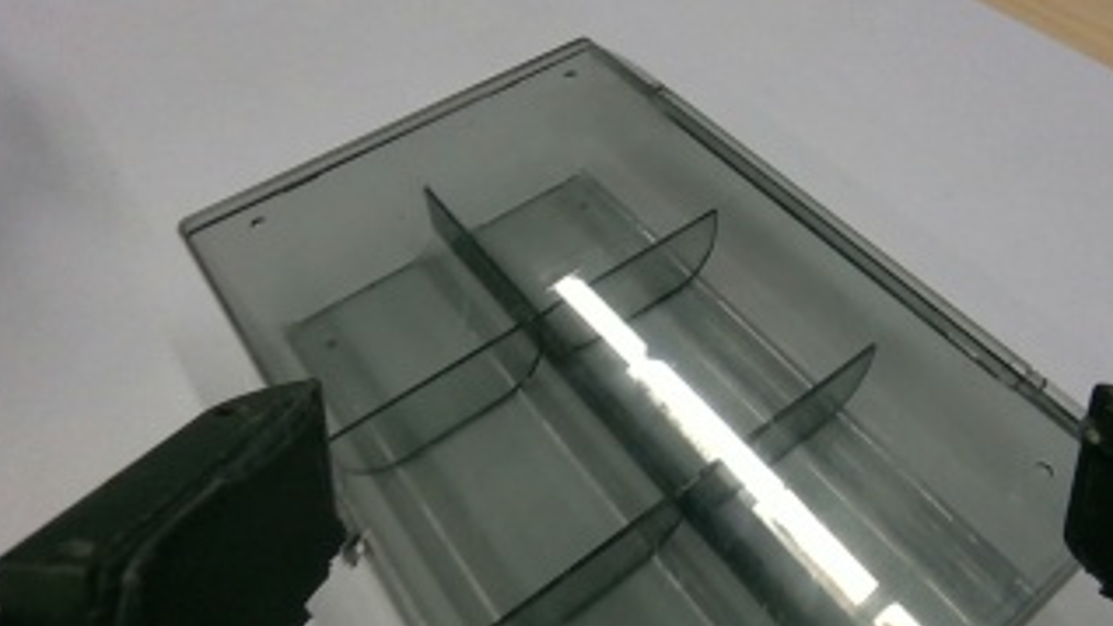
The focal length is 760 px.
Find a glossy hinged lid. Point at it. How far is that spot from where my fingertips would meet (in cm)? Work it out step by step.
Where the fingertips would meet: pixel (696, 403), depth ≈ 11.2 cm
Glossy hinged lid: pixel (701, 459), depth ≈ 19.6 cm
Forward = object depth − fingertip depth = 19.6 − 11.2 = 8.4 cm
Right of the fingertips ≈ 0.8 cm
Down from the fingertips ≈ 1.9 cm
Straight-line distance = √(forward² + right² + down²) = √(8.4² + 0.8² + 1.9²) = 8.6 cm
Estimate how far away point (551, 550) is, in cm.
18.3
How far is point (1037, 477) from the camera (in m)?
0.192
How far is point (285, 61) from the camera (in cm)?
30.0
